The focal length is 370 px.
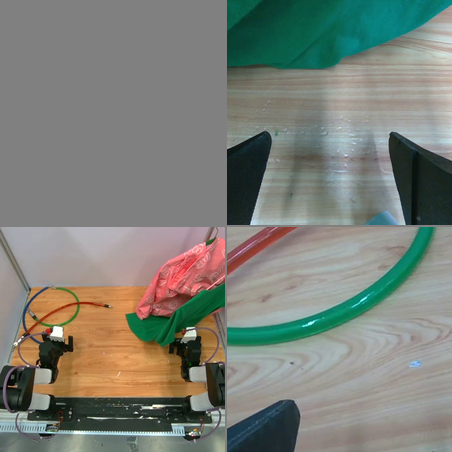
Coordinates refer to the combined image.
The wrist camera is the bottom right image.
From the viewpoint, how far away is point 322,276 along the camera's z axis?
0.311m

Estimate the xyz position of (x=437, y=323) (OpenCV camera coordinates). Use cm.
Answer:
(6.9, -1.1, 25.7)

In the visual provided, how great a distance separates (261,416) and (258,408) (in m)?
0.111

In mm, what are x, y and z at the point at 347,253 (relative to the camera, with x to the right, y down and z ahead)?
(8, -71, 320)

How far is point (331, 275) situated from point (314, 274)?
0.015 meters

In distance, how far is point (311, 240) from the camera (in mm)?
340

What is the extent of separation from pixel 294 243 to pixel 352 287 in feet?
0.259

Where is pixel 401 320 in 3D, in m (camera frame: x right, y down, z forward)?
(0.045, -0.014, 0.267)

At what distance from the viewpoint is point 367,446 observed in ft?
0.719

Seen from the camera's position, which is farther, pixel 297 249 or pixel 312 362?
pixel 297 249

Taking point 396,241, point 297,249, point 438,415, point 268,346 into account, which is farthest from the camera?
point 297,249

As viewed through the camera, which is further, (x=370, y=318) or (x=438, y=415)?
(x=370, y=318)

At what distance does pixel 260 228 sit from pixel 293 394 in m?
0.182

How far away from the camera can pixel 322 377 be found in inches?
10.08

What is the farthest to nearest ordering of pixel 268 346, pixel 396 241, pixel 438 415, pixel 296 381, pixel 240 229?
pixel 240 229 > pixel 396 241 > pixel 268 346 > pixel 296 381 > pixel 438 415

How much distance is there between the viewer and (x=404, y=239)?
1.028ft

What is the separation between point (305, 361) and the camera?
0.266 metres

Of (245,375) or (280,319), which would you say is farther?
(280,319)

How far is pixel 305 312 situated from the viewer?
29.3 cm

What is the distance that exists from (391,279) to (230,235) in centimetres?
17.0

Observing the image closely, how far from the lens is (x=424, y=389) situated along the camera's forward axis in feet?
0.759

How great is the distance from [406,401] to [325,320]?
0.086 m

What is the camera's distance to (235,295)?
1.056 feet
